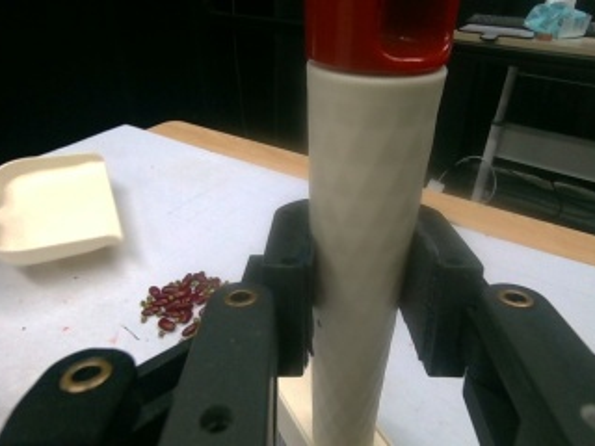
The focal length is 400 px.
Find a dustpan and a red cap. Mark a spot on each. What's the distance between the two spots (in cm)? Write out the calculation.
Dustpan: pixel (47, 218), depth ≈ 41.0 cm
Red cap: pixel (369, 36), depth ≈ 6.2 cm
Difference across the image ≈ 28.7 cm
Depth difference = 41.0 − 6.2 = 34.8 cm
Total distance = √(difference across the image² + depth difference²) = √(28.7² + 34.8²) = 45.1 cm
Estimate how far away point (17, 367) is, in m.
0.288
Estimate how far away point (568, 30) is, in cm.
106.9
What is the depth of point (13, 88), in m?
1.048
